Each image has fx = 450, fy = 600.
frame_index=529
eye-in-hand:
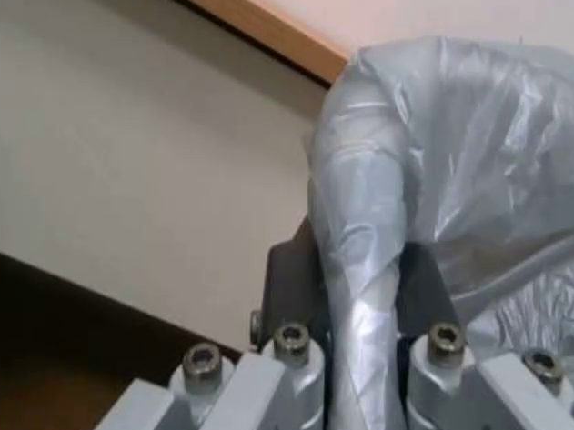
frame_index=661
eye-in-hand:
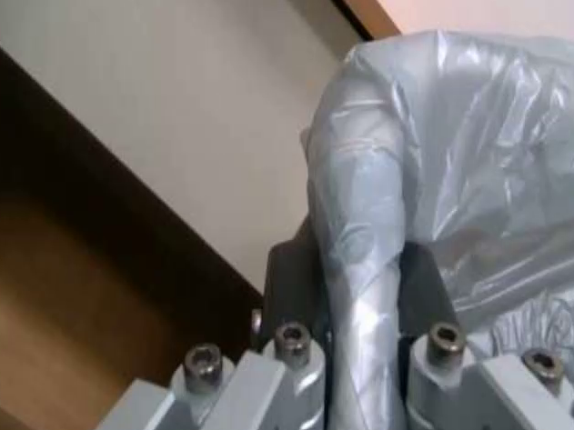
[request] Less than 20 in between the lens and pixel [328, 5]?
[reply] Yes
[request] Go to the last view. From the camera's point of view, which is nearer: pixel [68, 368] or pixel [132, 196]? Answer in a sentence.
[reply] Between pixel [68, 368] and pixel [132, 196], the lens is nearest to pixel [68, 368].
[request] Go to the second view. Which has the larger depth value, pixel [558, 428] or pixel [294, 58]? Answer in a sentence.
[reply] Of pixel [558, 428] and pixel [294, 58], the camera is farther from pixel [294, 58].
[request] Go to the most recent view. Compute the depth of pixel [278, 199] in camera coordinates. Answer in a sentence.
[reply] In camera coordinates, pixel [278, 199] has a depth of 11.1 in.
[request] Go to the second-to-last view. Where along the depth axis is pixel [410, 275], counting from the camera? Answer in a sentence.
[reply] The camera is separated from pixel [410, 275] by 4.6 in.
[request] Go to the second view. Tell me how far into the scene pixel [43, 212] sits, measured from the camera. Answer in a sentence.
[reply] Measured from the camera, pixel [43, 212] is 21.6 in away.
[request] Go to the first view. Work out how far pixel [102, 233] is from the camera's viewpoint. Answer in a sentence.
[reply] The camera is separated from pixel [102, 233] by 10.4 in.
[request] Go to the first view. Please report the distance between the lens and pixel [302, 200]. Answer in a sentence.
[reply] In camera coordinates, pixel [302, 200] has a depth of 10.4 in.
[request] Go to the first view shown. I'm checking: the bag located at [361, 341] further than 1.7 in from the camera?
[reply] Yes
